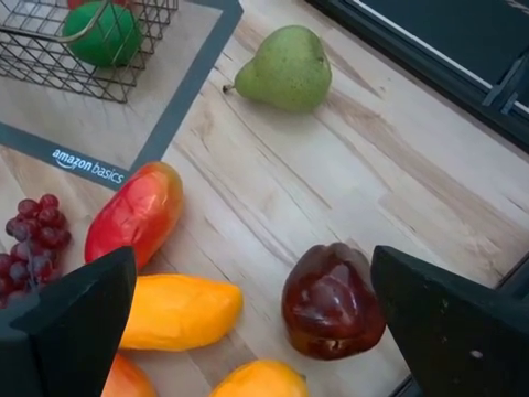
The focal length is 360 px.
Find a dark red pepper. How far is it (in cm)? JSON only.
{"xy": [334, 320], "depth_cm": 23.7}
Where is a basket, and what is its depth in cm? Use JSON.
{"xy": [35, 61], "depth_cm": 45.5}
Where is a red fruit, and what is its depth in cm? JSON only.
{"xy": [47, 202], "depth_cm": 34.3}
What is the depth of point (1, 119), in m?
0.426
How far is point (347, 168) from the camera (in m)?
0.352
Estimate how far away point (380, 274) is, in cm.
10.2
